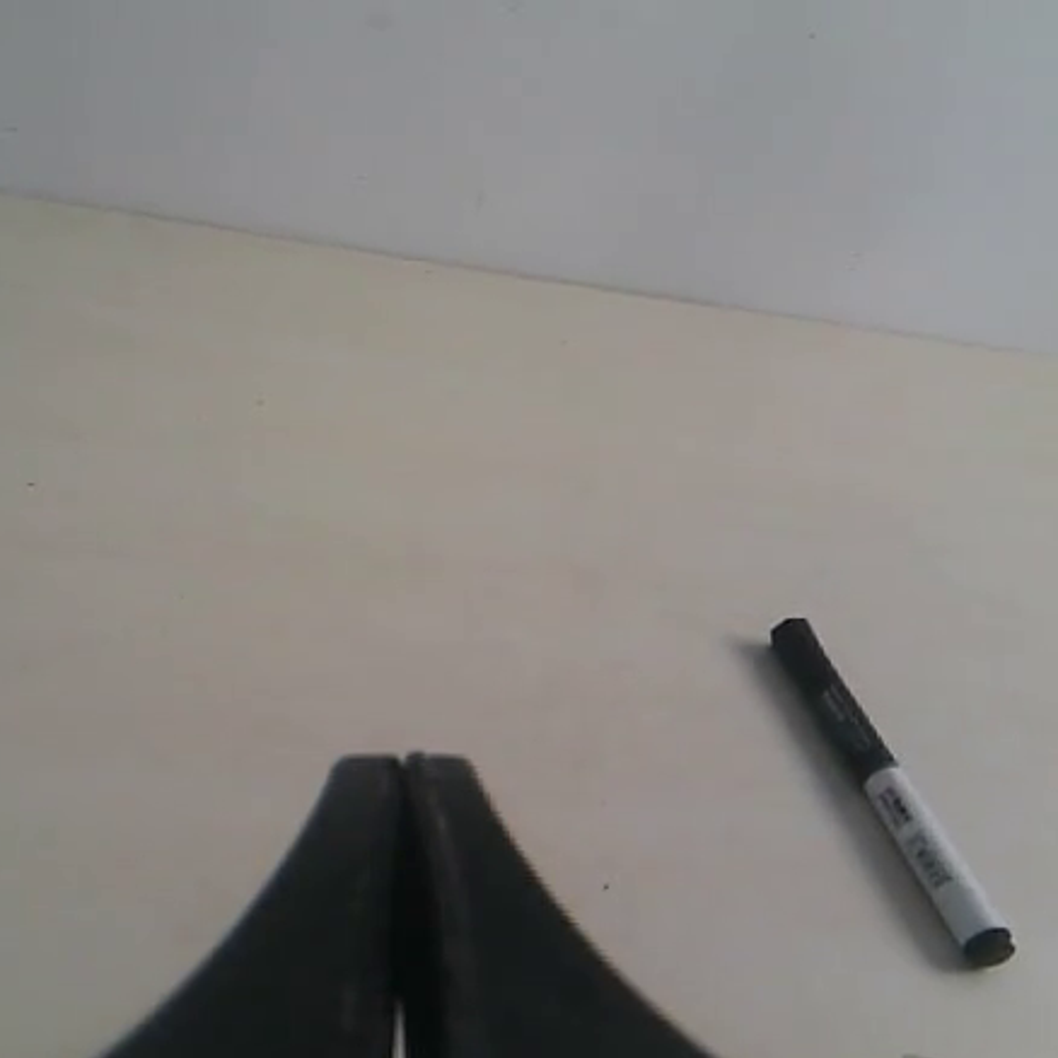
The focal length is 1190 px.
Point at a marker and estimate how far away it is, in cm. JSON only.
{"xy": [972, 919], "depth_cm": 37.1}
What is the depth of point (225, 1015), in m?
0.072
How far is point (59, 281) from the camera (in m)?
0.583
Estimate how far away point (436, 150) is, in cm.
66.5
